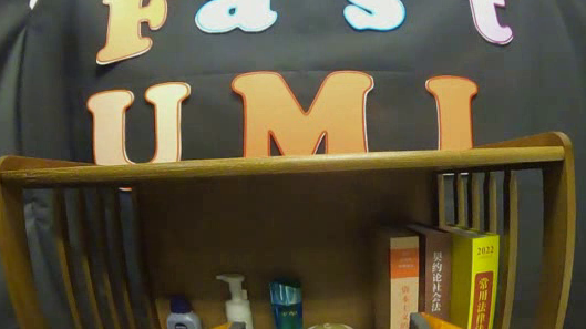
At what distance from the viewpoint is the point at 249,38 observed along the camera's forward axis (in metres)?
0.972

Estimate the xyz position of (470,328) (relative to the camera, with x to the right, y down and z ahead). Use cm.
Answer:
(23.5, 25.1, 39.7)

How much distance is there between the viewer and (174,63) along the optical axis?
3.140 feet

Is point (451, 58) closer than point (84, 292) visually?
No

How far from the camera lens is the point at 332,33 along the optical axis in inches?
38.82

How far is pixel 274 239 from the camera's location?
25.89 inches

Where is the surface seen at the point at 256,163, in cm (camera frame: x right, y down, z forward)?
(-3.0, -0.1, 29.2)

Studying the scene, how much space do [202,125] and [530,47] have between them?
1135mm

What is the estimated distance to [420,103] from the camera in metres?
0.970

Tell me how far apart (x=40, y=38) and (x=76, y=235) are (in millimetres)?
981

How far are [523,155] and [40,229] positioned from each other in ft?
4.004

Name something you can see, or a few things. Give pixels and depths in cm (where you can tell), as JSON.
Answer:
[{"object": "white pump bottle", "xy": [236, 304], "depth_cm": 60.8}, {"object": "tall clear blue bottle", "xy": [287, 320]}, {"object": "small blue-and-white bottle", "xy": [183, 318], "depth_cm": 60.1}, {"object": "wooden cabinet", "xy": [287, 212], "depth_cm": 66.3}]

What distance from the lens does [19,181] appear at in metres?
0.312

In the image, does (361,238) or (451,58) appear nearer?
(361,238)

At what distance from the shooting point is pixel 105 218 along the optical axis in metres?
0.536

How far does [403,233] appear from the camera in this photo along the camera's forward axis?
1.706 ft

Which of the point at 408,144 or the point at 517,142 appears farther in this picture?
the point at 408,144

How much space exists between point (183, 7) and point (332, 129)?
0.633 meters
